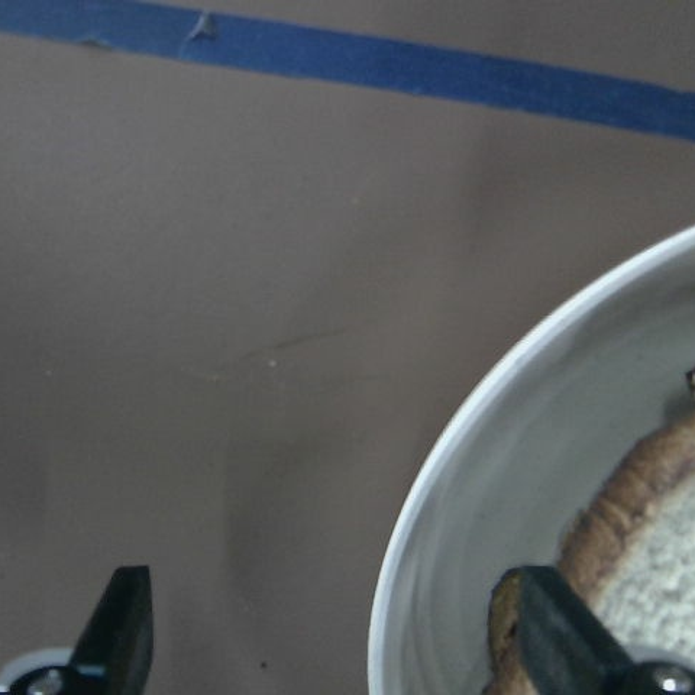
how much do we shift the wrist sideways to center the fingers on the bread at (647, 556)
68 mm right
